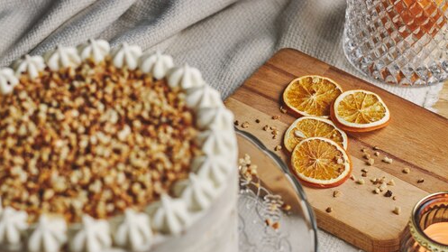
The longest side of the dried citrus slice at pixel (313, 131) is approximately 58mm.
The dried citrus slice at pixel (313, 131) and the amber glass candle holder at pixel (446, 242) are 182mm apart.
